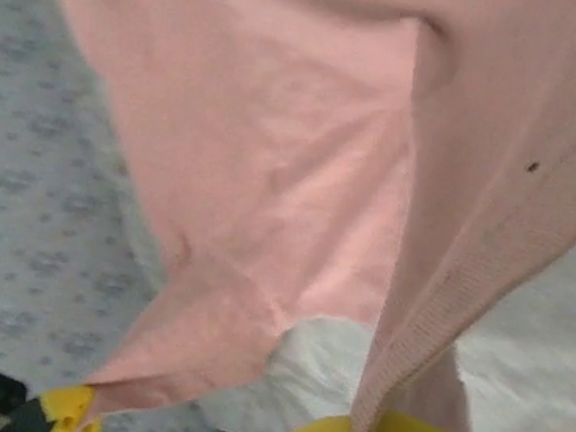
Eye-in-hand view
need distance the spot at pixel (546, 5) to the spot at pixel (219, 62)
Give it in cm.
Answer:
22.0cm
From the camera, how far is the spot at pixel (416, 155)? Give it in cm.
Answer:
25.2cm
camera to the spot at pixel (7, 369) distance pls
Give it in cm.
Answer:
79.8cm
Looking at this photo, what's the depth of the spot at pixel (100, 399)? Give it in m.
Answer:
0.521m
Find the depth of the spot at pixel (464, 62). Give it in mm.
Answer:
232mm
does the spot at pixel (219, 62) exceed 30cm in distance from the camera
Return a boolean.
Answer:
True
